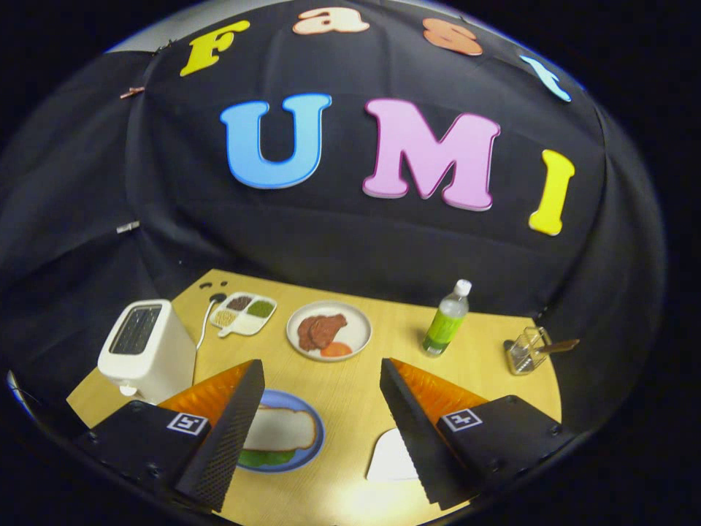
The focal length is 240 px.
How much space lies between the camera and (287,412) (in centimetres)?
33.3

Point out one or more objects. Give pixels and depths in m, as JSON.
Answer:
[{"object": "pale wood-grain table", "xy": [361, 394], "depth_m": 0.401}]

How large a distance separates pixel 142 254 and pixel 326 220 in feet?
2.687

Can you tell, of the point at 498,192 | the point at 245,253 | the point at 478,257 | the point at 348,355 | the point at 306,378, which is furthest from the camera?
the point at 245,253

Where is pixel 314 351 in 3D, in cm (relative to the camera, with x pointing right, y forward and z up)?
(-7.6, 49.1, -22.5)

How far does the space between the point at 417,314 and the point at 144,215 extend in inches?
43.86

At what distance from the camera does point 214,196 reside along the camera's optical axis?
0.678 m

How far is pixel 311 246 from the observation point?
0.715m

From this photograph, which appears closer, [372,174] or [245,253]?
[372,174]

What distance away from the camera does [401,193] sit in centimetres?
59.9

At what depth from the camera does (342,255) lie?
71.4 cm

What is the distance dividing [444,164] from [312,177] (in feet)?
1.167

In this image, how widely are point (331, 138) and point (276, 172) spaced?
0.189m

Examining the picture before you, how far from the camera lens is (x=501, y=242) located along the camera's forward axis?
0.617m

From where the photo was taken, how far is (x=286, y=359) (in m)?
0.470

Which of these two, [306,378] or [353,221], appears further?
[353,221]

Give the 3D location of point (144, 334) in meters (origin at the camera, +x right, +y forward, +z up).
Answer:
(-0.354, 0.282, -0.140)

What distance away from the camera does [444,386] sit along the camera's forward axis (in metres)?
0.102
